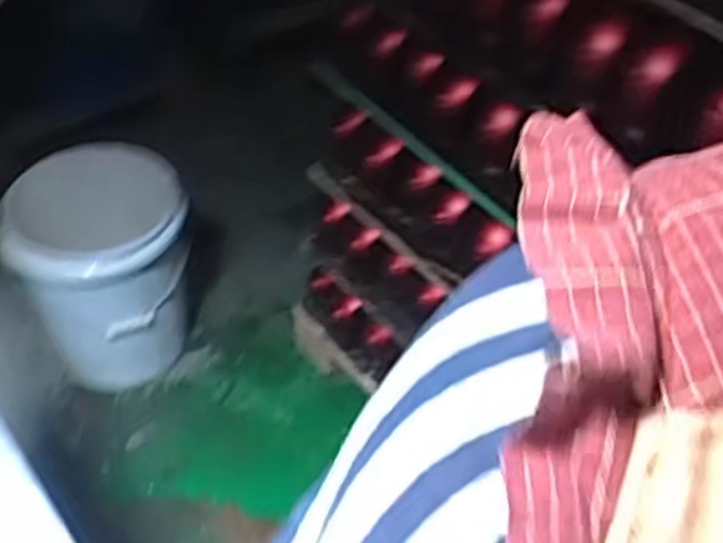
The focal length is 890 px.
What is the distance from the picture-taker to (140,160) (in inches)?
58.86

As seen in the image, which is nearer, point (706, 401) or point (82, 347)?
point (706, 401)

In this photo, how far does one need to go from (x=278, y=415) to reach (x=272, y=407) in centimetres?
1.9

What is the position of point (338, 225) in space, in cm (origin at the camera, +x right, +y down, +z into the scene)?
(-3.7, -7.4, 142.6)

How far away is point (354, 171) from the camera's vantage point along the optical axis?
1.341 m

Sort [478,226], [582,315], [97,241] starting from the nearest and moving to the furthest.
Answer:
1. [582,315]
2. [478,226]
3. [97,241]

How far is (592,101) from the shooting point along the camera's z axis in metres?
0.926

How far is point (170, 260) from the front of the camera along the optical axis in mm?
1498

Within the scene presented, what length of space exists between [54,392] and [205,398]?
0.277m

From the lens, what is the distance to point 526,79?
99.1 cm

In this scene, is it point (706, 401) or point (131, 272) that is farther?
point (131, 272)

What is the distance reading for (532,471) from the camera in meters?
0.169

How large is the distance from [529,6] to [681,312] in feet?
2.737

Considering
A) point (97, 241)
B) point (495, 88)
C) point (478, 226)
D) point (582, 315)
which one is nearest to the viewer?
point (582, 315)

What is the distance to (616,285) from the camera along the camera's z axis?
0.566ft

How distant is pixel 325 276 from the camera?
4.904 feet

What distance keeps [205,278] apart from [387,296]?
0.423 m

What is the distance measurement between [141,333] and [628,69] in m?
0.956

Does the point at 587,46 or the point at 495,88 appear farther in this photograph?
the point at 495,88

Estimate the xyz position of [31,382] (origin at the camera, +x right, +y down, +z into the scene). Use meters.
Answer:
(-0.539, 0.182, 1.434)

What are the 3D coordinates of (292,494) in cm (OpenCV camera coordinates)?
(-12.0, 38.5, 154.0)

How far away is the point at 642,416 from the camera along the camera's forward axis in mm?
172

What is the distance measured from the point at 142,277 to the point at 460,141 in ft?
2.051
